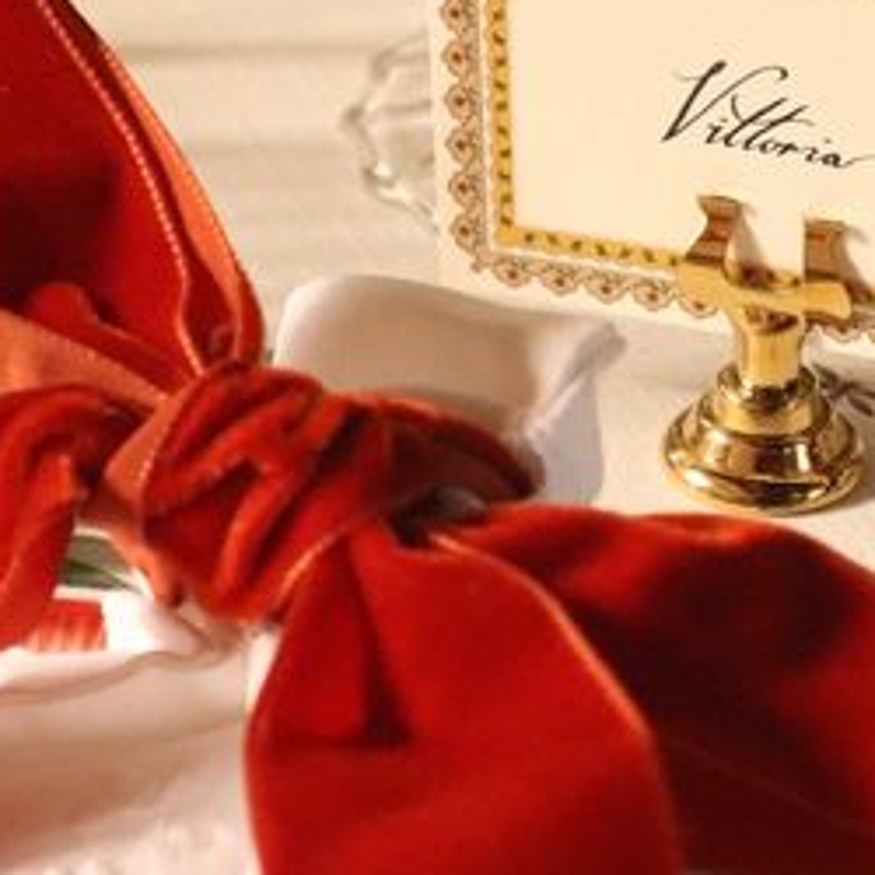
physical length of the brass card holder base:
4.0 cm.
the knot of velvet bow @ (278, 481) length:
4.3 cm.
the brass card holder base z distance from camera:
66.3 cm.
